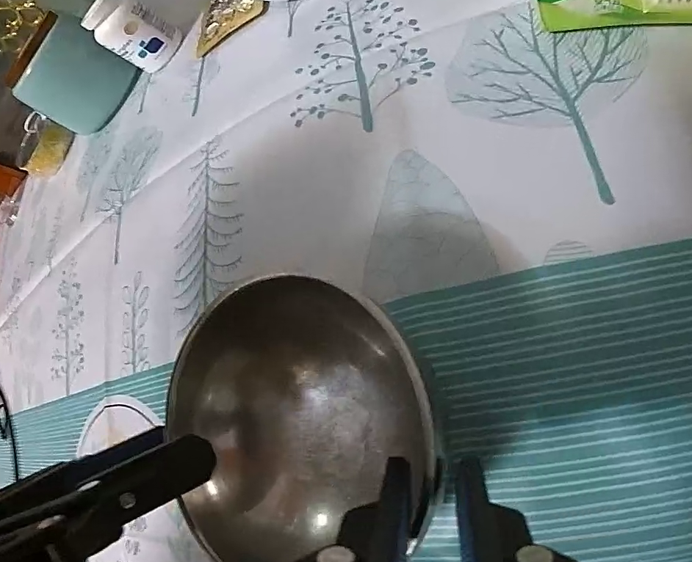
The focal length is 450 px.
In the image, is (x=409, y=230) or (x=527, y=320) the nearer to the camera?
(x=527, y=320)

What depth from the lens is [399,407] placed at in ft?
0.468

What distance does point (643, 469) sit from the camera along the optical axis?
0.115m

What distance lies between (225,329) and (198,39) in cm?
30.6

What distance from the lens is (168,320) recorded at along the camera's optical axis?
10.29 inches

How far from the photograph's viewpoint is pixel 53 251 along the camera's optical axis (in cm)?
41.7

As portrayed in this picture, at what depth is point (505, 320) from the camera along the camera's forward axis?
0.510 ft

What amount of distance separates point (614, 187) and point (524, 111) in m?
0.052

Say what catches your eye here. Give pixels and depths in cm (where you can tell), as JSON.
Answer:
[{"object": "teal container", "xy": [69, 75]}, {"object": "white bottle", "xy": [135, 31], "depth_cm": 33.3}]

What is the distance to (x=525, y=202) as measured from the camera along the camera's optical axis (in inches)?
6.39

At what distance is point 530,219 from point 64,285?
40.7 centimetres

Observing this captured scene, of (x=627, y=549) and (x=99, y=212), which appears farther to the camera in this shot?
(x=99, y=212)

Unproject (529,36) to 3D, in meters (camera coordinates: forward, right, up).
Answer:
(0.180, 0.080, 0.122)

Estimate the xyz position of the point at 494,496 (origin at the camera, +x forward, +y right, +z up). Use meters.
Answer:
(0.141, 0.052, -0.077)

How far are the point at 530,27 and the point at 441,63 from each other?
0.048 m

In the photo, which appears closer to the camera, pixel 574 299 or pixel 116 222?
pixel 574 299

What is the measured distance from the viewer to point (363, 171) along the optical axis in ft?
0.680

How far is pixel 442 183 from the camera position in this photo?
0.183 m
